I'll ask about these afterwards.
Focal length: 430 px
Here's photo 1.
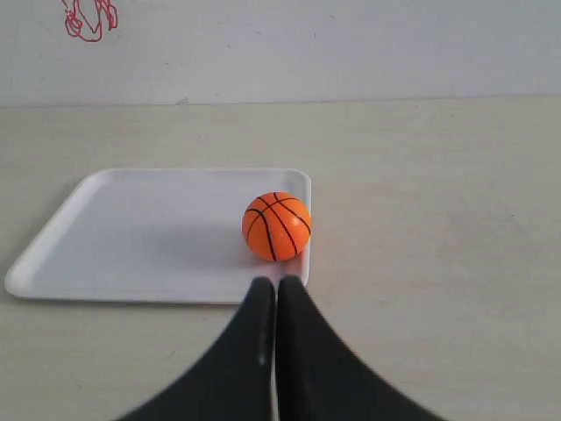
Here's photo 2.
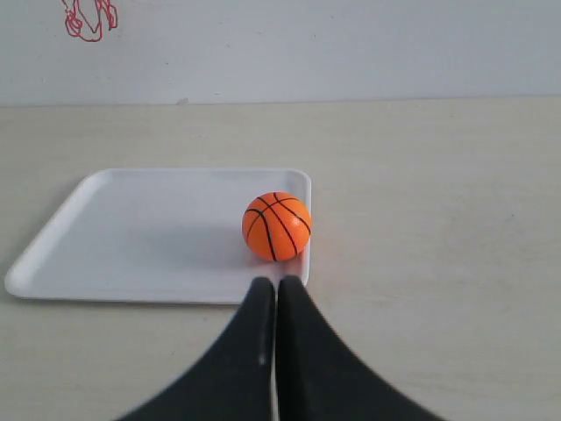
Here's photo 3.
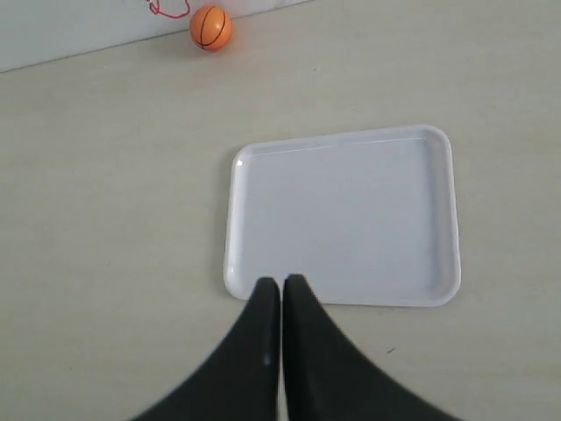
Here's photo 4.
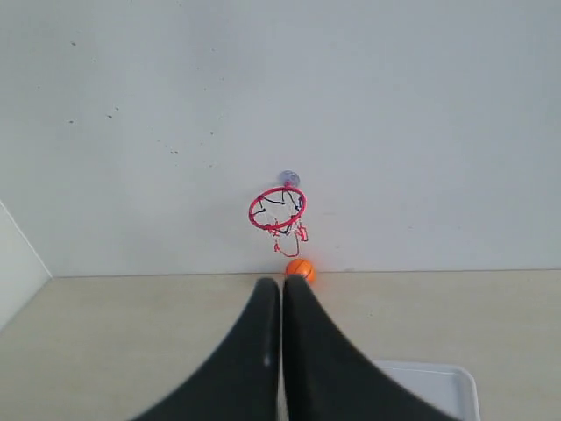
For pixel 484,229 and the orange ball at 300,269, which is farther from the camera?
The orange ball at 300,269.
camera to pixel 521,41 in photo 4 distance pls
56 cm.
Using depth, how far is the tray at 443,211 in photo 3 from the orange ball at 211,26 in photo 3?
39 cm.
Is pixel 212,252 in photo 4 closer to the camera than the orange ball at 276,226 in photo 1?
Nope.
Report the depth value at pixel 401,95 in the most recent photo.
65 cm.
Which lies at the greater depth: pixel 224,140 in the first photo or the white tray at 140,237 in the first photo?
Pixel 224,140 in the first photo.
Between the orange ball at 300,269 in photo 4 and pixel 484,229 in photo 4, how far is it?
34 cm.
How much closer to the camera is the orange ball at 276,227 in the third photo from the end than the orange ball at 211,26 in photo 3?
25 cm.
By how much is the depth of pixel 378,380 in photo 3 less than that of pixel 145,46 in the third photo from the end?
57 cm.
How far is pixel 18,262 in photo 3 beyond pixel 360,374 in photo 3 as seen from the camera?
60 cm.
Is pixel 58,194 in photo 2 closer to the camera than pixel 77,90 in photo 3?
Yep.
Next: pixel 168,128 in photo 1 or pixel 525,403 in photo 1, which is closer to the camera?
Pixel 525,403 in photo 1.
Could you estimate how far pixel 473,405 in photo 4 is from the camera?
60 cm.
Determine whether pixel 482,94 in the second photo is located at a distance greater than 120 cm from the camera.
Nope.
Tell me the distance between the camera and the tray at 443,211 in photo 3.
46 cm.
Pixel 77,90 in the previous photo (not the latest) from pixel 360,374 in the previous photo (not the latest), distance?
79 cm.
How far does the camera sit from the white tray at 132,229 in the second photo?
44 cm.
